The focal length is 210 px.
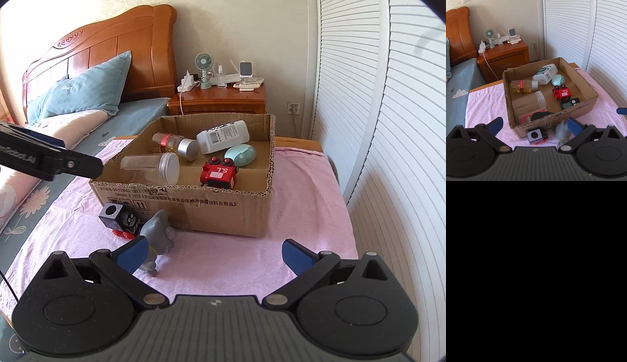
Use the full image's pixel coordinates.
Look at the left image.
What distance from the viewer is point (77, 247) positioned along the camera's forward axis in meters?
0.269

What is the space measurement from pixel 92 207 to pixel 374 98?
2.323ft

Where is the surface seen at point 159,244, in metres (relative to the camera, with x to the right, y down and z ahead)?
(-0.065, 0.062, 0.227)

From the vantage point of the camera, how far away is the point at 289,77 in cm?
107.8

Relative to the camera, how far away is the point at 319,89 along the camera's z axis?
39.68 inches

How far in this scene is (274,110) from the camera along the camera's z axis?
1.242 metres

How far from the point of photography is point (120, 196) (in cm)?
25.9

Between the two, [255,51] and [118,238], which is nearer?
[118,238]

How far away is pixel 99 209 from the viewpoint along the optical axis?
330mm

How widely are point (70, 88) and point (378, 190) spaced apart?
1520 millimetres

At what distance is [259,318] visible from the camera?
0.048m

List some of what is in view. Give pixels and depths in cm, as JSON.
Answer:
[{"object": "wooden headboard", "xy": [106, 56], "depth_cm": 98.1}]

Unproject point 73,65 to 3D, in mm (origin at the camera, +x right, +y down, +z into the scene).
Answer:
(-1040, -922, 1037)

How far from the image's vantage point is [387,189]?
0.367 m

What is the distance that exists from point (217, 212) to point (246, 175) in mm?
111

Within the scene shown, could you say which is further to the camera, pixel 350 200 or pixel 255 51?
pixel 255 51

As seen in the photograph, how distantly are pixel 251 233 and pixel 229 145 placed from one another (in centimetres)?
17.6
